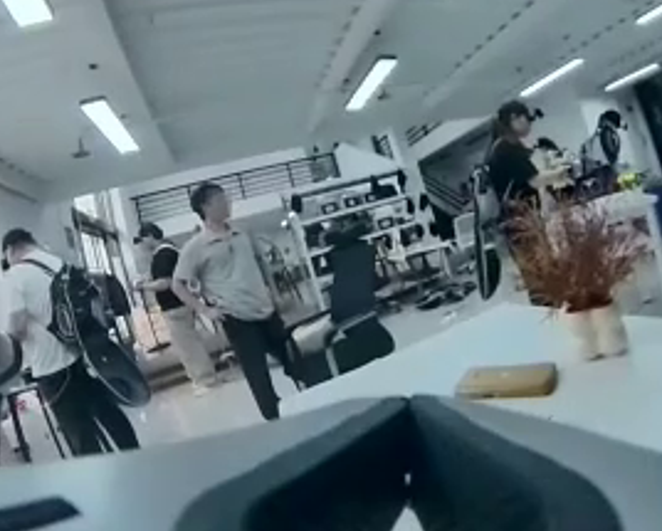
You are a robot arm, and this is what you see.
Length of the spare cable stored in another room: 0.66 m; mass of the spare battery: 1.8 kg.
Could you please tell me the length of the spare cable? The spare cable is 0.66 m long.
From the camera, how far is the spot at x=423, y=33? 10.6 ft
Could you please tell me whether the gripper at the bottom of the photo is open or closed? The gripper appears to be closed, as its two dark jaws meet at their tips.
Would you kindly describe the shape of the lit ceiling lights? Long, narrow rectangles
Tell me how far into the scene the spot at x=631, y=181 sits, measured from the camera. 4.5 ft
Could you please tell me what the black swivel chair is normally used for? It is normally used for sitting on, such as when working at a desk.
